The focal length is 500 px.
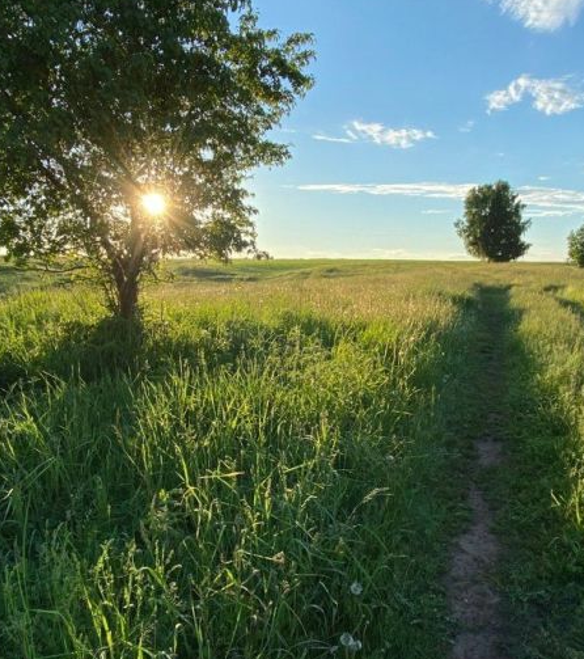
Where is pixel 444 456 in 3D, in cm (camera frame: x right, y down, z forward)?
(193, 162, 631)

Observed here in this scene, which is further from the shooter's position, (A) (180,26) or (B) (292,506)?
(A) (180,26)

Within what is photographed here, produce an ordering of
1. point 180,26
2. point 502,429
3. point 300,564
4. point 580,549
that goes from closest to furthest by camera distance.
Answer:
point 300,564 < point 580,549 < point 502,429 < point 180,26

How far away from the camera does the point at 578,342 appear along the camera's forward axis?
10.9 m

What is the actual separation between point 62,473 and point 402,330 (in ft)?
23.3

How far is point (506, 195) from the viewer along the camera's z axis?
222 feet

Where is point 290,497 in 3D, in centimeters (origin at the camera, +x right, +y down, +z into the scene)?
(-1, 132, 388)

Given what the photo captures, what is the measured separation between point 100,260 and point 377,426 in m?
6.76

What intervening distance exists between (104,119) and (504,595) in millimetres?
8742

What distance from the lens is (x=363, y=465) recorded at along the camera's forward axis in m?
4.89

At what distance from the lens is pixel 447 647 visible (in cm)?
340

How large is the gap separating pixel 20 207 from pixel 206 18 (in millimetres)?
4772

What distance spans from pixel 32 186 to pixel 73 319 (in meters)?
2.52

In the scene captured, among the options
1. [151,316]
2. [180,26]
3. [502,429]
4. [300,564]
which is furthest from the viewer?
[151,316]

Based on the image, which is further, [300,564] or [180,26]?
[180,26]

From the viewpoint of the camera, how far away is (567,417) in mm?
6629

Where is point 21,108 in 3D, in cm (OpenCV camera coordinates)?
(-443, -360, 840)

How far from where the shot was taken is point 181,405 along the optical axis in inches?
214

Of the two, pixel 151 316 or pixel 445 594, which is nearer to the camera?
pixel 445 594

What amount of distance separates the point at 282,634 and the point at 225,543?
76 cm

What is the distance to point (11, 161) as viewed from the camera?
848cm

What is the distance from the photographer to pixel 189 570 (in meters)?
3.30

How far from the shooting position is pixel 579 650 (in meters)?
3.24
